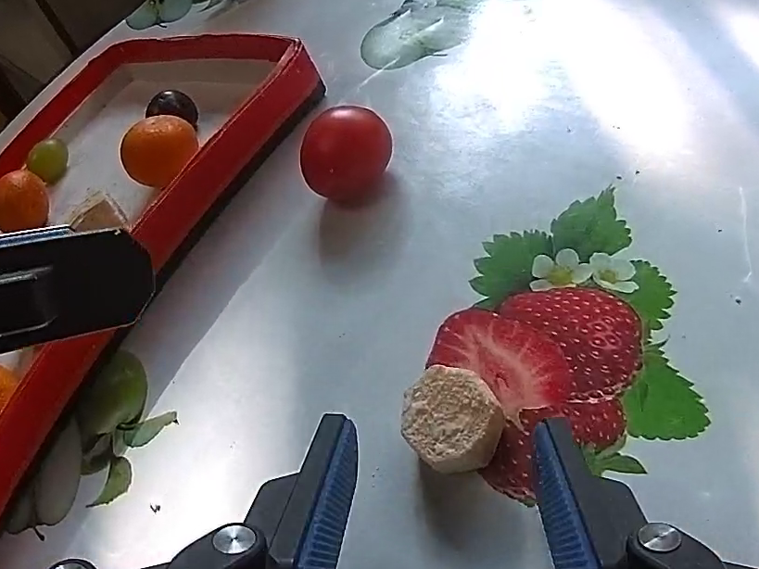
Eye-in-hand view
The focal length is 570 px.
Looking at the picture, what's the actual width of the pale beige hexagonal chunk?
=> 2.6 centimetres.
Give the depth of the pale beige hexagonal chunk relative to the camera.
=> 12.6 centimetres.
